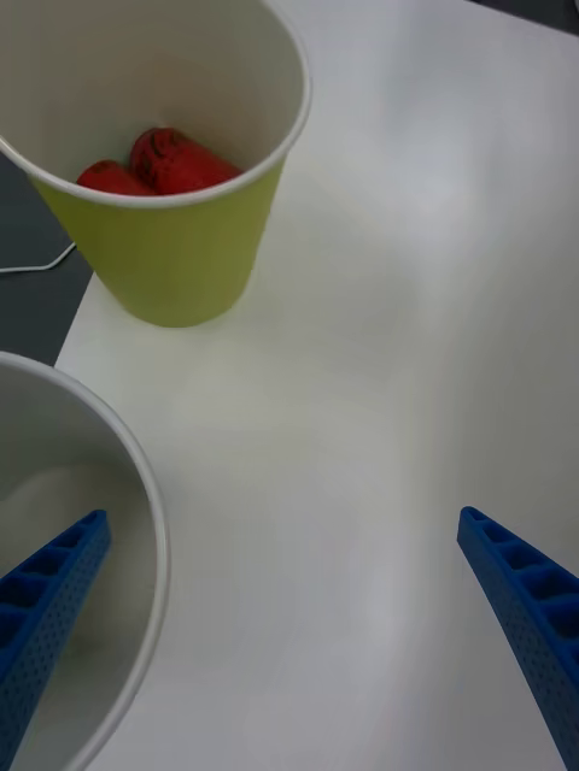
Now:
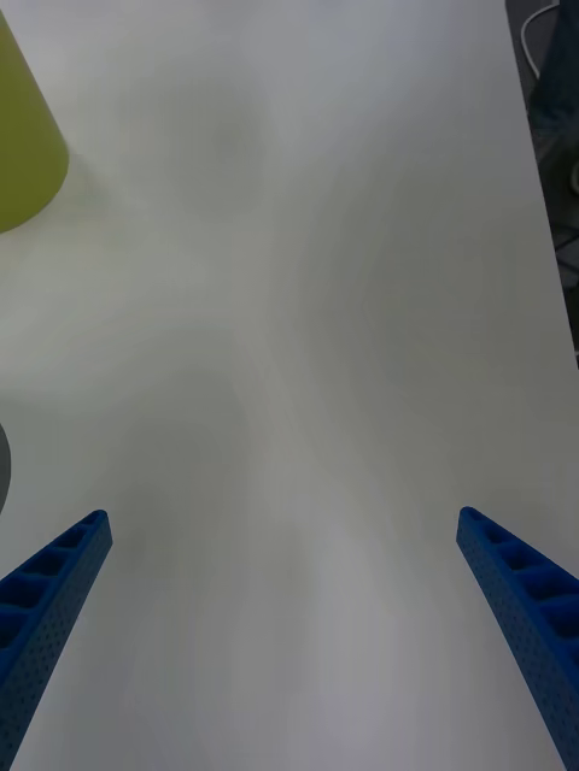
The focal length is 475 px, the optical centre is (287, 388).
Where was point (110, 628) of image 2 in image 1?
[232, 743]
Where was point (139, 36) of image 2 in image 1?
[331, 184]
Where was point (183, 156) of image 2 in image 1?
[353, 317]
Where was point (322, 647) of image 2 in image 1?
out of view
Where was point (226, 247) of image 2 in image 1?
[375, 418]
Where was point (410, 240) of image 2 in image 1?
[518, 457]
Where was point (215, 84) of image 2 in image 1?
[388, 257]
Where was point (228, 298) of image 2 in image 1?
[371, 466]
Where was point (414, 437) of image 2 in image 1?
[493, 632]
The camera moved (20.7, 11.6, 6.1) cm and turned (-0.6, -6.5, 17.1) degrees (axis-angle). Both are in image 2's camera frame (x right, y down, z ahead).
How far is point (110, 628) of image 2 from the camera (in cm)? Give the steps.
In image 1: (232, 743)
Lens distortion: too large to triangulate
Depth by eye ~ 32.4 cm
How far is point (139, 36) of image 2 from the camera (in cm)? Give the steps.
In image 1: (331, 184)
Lens distortion: small
Corrected for the turn = (331, 184) rotated by (0.6, 6.5, -17.1) degrees = (322, 164)
Shift in x = 322 - 139 = 183 px
Pixels from centre = 322 - 287 = 35 px
Depth = (focal length * move right - pixels from centre * move ahead) / shift = (475 * 20.7 - 35 * 6.1) / 183 = (9832.5 - 213.5) / 183 = 9619 / 183 = 52.6 cm
